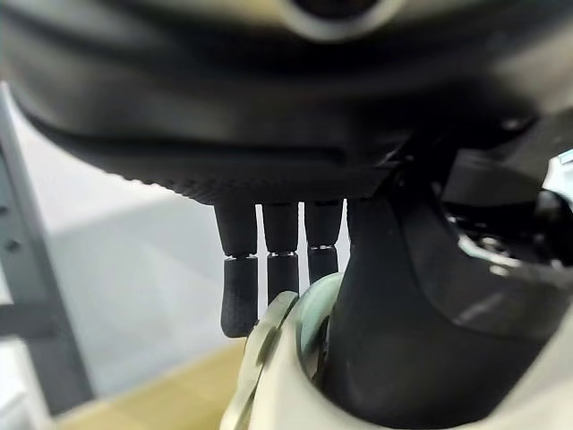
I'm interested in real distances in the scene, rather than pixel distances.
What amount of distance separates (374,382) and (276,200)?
0.06m

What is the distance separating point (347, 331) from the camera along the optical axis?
2.91 inches

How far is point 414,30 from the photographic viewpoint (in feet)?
0.13

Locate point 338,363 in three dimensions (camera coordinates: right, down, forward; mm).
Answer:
(11, 39, 77)

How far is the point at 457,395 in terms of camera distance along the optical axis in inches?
2.40

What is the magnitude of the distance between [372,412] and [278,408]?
27 millimetres

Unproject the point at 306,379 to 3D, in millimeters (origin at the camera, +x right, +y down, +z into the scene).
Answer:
(2, 46, 81)

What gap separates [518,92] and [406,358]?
0.187ft

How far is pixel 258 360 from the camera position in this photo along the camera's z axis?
9.3cm

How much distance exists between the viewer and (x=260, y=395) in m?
0.09

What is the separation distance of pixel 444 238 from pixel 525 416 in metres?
0.05

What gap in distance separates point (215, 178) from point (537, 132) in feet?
0.22

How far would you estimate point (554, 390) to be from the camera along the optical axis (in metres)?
0.06

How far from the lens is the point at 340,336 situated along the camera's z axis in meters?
0.08

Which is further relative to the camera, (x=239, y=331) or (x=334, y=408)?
(x=239, y=331)

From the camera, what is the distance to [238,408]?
9.3 centimetres

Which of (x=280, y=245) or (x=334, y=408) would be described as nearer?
(x=334, y=408)

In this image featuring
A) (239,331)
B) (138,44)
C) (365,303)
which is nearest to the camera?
(138,44)

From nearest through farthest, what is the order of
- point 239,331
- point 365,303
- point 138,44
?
point 138,44, point 365,303, point 239,331

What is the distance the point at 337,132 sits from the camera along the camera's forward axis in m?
0.05

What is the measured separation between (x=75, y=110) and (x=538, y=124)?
0.09m

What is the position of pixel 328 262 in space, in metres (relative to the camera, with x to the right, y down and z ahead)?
(0.016, 0.021, 0.151)
